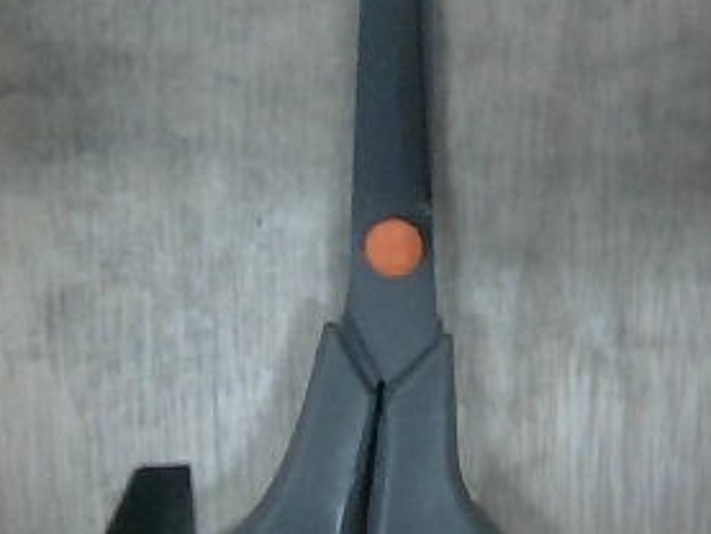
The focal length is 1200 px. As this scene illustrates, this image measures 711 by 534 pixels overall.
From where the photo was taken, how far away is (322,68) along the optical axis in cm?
20.7

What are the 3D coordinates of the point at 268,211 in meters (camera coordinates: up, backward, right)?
(0.010, -0.211, -0.015)

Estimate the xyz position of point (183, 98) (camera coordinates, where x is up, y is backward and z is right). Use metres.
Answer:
(0.029, -0.208, -0.030)

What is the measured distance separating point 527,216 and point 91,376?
0.272 ft

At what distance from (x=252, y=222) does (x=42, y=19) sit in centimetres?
5.0

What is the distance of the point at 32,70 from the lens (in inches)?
8.20

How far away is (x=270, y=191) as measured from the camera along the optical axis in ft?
0.69

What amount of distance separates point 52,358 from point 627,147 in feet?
0.36

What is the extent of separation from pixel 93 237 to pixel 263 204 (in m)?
0.03

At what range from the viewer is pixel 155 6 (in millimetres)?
206

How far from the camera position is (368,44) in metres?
0.20

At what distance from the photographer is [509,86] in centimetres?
20.6

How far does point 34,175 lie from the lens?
0.694 feet

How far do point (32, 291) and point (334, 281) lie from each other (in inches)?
2.12

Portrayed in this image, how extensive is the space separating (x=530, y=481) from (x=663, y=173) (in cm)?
6.1

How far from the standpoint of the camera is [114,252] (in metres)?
0.21

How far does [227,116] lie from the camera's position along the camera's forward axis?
20.9cm

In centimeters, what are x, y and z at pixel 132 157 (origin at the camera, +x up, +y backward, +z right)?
(1.9, -21.1, -3.9)
